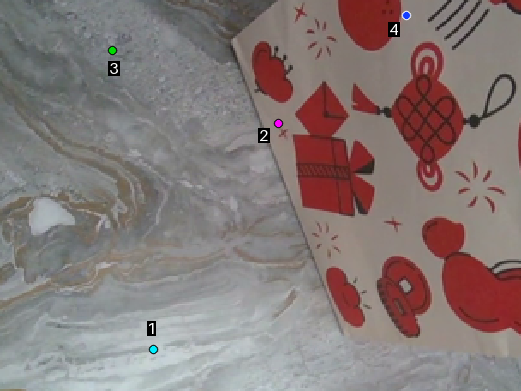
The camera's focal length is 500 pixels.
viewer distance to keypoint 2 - 315 mm
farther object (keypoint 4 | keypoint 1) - keypoint 1
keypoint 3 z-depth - 289 mm
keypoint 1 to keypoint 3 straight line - 168 mm
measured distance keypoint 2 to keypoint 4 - 112 mm
